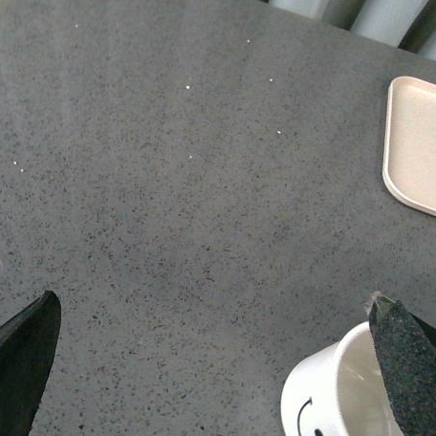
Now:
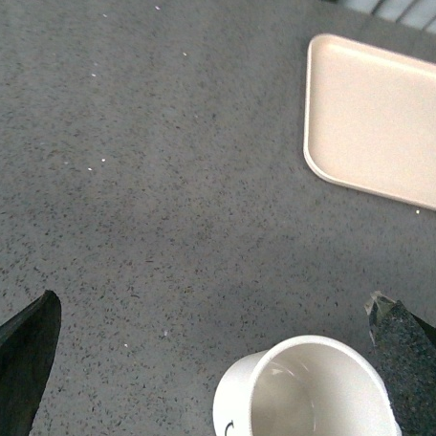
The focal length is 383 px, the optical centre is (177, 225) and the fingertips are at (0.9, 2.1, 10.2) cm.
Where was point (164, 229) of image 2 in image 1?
[243, 224]
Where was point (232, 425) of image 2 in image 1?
[310, 402]
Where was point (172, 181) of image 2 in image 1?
[253, 183]
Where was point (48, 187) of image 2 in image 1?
[138, 172]
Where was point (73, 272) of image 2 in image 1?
[153, 248]
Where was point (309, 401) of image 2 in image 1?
[381, 407]
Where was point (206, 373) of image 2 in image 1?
[274, 365]
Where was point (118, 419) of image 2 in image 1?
[183, 391]
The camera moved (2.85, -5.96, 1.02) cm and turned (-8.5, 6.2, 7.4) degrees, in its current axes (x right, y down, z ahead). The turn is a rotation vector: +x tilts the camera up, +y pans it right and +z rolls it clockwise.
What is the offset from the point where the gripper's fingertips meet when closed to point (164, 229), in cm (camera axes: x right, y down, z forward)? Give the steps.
In image 1: (243, 224)
Lens distortion: small
Corrected for the turn = (243, 224) rotated by (8.5, -6.2, -7.4) degrees = (197, 161)
Shift in y = 161 - 229 = -68 px
Pixels from centre = 161 - 225 = -64 px
Depth = (focal length * move down - pixels from centre * move ahead) / shift = (383 * (-5.96) - (-64) * 1.02) / (-68) = (-2282.68 - (-65.28)) / (-68) = -2217.4 / (-68) = 32.6 cm
Right of the camera = (x - centre x) * depth / focal length = (164 - 177) * 32.6 / 383 = -1.1 cm
Down from the camera = (y - centre y) * depth / focal length = (229 - 225) * 32.6 / 383 = 0.3 cm
From the fingertips = (right, down, depth) - fingertips = (-1.1, 0.3, 32.6) - (0.9, 2.1, 10.2) = (-2.0, -1.8, 22.4) cm
Between the fingers? no
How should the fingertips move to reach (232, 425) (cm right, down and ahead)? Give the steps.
In image 1: (310, 402)
Lens distortion: small
Corrected for the turn = (310, 402) rotated by (8.5, -6.2, -7.4) degrees = (276, 319)
Shift in y = 319 - 425 = -106 px
Pixels from centre = 319 - 225 = 94 px
Depth = (focal length * move down - pixels from centre * move ahead) / shift = (383 * (-5.96) - 94 * 1.02) / (-106) = (-2282.68 - 95.88) / (-106) = -2378.56 / (-106) = 22.4 cm
Right of the camera = (x - centre x) * depth / focal length = (232 - 177) * 22.4 / 383 = 3.2 cm
Down from the camera = (y - centre y) * depth / focal length = (425 - 225) * 22.4 / 383 = 11.7 cm
From the fingertips = (right, down, depth) - fingertips = (3.2, 11.7, 22.4) - (0.9, 2.1, 10.2) = (2.3, 9.6, 12.2) cm
Between the fingers? no
